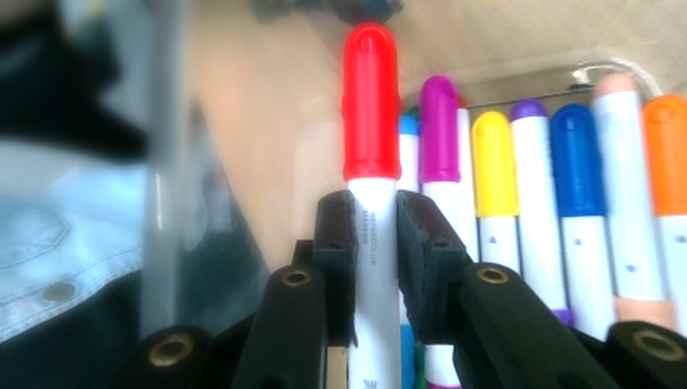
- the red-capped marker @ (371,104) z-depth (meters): 0.11
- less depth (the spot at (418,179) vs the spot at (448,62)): spot at (418,179)
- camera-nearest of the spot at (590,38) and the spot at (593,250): spot at (593,250)
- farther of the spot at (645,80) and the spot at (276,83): spot at (276,83)
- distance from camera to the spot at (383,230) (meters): 0.10
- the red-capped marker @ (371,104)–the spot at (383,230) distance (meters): 0.04
